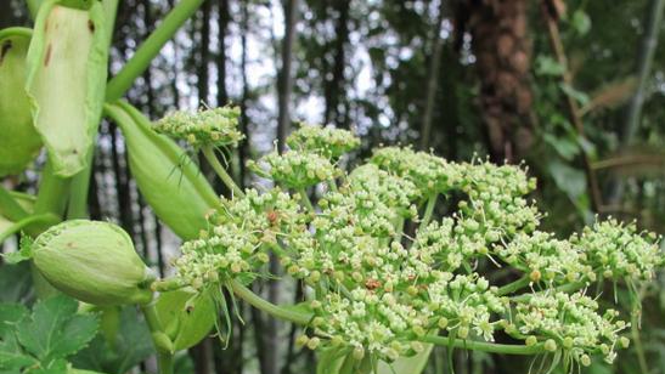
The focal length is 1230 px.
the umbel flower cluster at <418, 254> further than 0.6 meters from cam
No

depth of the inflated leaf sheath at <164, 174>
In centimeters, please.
41.2 centimeters

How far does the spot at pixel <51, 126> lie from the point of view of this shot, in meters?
0.379 meters

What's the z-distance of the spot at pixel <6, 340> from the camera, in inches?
15.4 inches

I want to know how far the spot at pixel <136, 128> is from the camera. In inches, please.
16.4 inches

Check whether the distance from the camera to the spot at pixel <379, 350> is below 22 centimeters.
No

